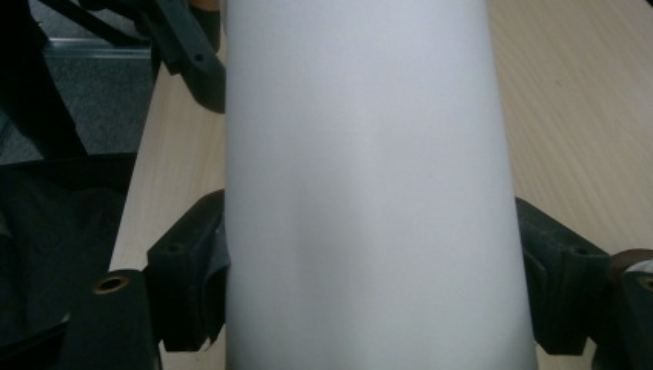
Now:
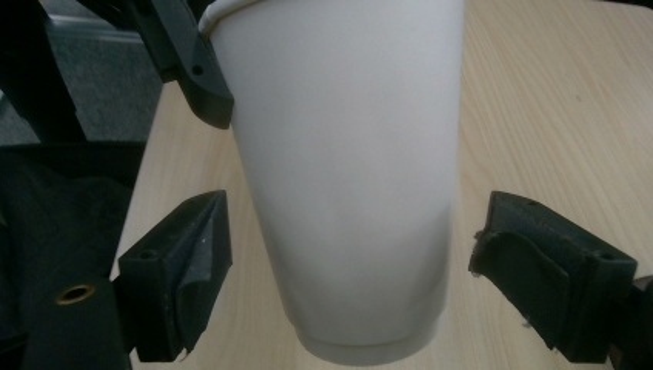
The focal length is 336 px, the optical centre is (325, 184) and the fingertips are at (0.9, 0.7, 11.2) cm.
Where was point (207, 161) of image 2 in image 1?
[195, 162]
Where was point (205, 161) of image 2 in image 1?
[194, 162]
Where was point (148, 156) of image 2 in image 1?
[139, 162]
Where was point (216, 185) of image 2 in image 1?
[204, 187]
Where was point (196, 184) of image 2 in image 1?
[185, 187]
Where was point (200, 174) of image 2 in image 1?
[190, 177]
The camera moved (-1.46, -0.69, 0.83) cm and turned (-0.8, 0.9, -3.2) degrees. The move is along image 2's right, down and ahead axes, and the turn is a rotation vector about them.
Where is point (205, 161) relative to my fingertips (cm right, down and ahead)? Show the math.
In image 1: (194, 162)
Lens distortion: small
Corrected for the turn = (194, 162) rotated by (0.8, -0.9, 3.2) degrees = (189, 150)
Shift in x = 189 - 205 = -16 px
Pixels from centre = 189 - 325 = -136 px
Depth = (focal length * move right - pixels from centre * move ahead) / shift = (336 * (-1.46) - (-136) * 0.83) / (-16) = (-490.56 - (-112.88)) / (-16) = -377.68 / (-16) = 23.6 cm
Right of the camera = (x - centre x) * depth / focal length = (205 - 325) * 23.6 / 336 = -8.4 cm
Down from the camera = (y - centre y) * depth / focal length = (161 - 184) * 23.6 / 336 = -1.6 cm
From the fingertips = (right, down, depth) - fingertips = (-8.4, -1.6, 23.6) - (0.9, 0.7, 11.2) = (-9.3, -2.3, 12.4) cm
Between the fingers? no
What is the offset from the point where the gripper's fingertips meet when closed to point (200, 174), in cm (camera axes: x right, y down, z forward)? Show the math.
In image 1: (190, 177)
Lens distortion: small
Corrected for the turn = (190, 177) rotated by (0.8, -0.9, 3.2) degrees = (184, 165)
Shift in x = 184 - 200 = -16 px
Pixels from centre = 184 - 325 = -141 px
Depth = (focal length * move right - pixels from centre * move ahead) / shift = (336 * (-1.46) - (-141) * 0.83) / (-16) = (-490.56 - (-117.03)) / (-16) = -373.53 / (-16) = 23.3 cm
Right of the camera = (x - centre x) * depth / focal length = (200 - 325) * 23.3 / 336 = -8.7 cm
Down from the camera = (y - centre y) * depth / focal length = (174 - 184) * 23.3 / 336 = -0.7 cm
From the fingertips = (right, down, depth) - fingertips = (-8.7, -0.7, 23.3) - (0.9, 0.7, 11.2) = (-9.6, -1.4, 12.1) cm
Between the fingers? no
